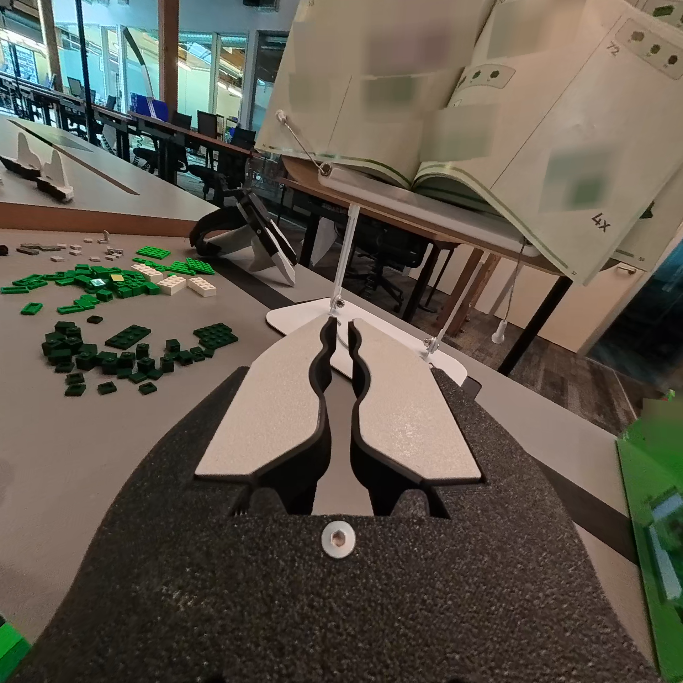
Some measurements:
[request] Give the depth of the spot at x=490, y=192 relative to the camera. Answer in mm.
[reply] The spot at x=490, y=192 sits about 198 mm away.
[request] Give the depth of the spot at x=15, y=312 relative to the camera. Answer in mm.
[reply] The spot at x=15, y=312 sits about 229 mm away.
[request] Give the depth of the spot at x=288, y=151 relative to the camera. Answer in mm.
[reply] The spot at x=288, y=151 sits about 292 mm away.
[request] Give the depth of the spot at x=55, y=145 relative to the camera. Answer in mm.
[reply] The spot at x=55, y=145 sits about 773 mm away.
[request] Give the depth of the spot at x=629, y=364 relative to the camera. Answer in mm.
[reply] The spot at x=629, y=364 sits about 2962 mm away.
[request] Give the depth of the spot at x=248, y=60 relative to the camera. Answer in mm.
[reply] The spot at x=248, y=60 sits about 4637 mm away.
